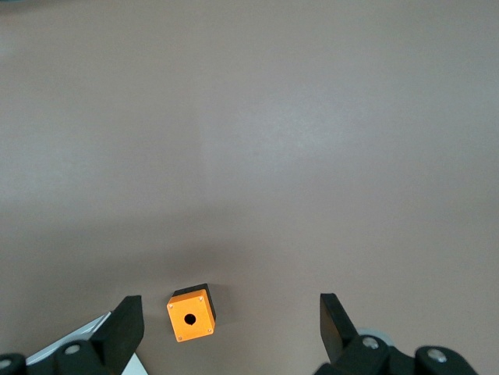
the orange box breadth ... 8.3 cm
depth of the orange box ... 56.3 cm
